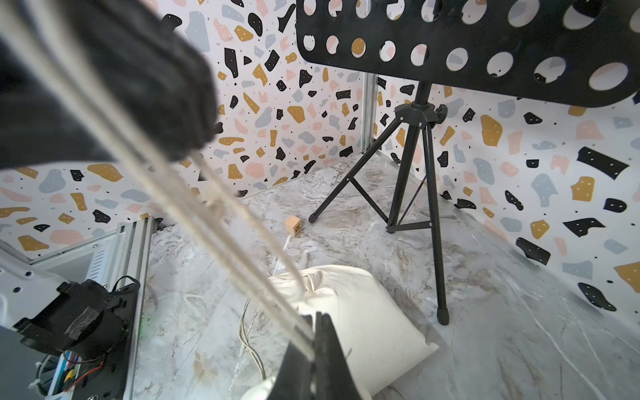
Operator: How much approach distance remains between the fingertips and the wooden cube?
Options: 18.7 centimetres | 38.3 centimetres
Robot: 38.3 centimetres
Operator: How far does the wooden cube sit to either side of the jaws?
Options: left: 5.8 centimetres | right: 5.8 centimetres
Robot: left: 5.8 centimetres
